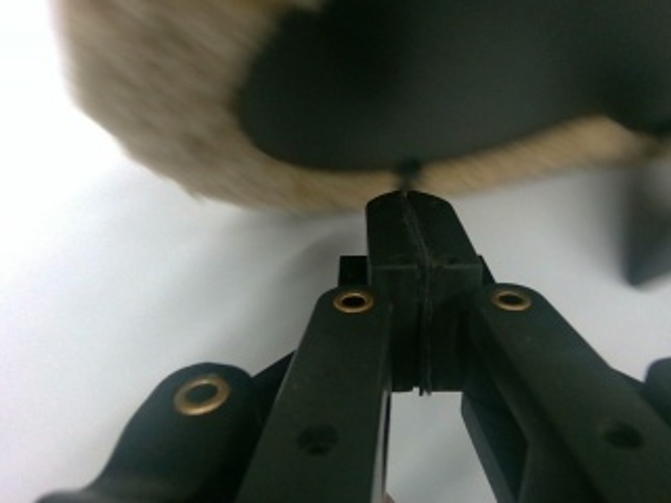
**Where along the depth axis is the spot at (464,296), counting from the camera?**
3 inches

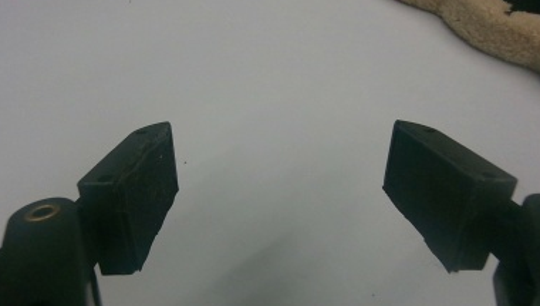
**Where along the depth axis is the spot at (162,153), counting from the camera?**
4 inches

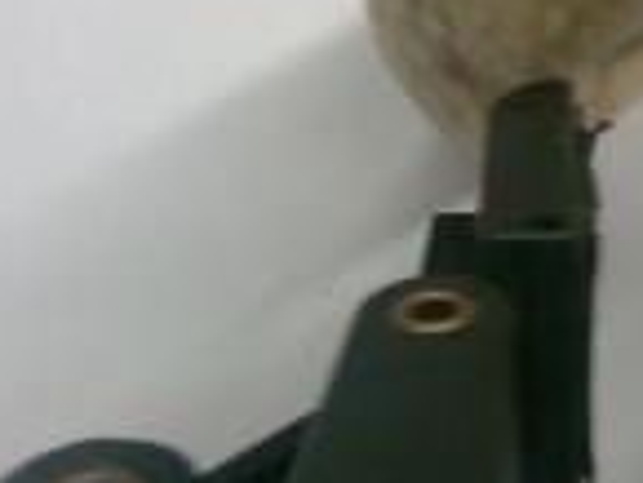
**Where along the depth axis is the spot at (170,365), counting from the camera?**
6 inches

